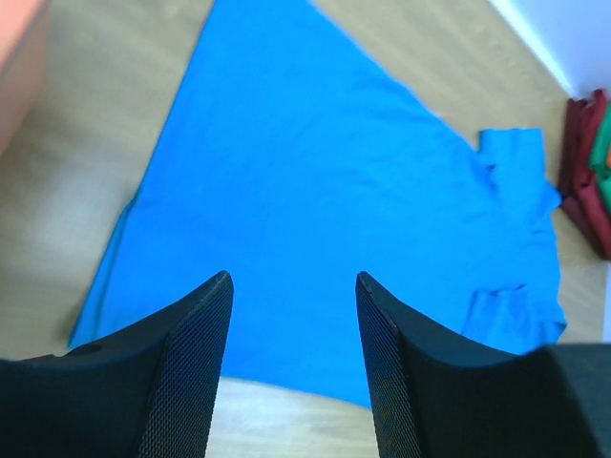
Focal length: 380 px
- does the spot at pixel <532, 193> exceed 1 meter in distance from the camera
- no
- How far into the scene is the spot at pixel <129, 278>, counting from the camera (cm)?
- roughly 24.6 centimeters
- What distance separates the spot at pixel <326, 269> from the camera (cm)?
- roughly 34.0 centimeters
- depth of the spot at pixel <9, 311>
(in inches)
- roughly 8.5 inches
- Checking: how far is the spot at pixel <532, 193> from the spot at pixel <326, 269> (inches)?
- roughly 15.4 inches
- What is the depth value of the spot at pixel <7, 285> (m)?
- roughly 0.216 meters
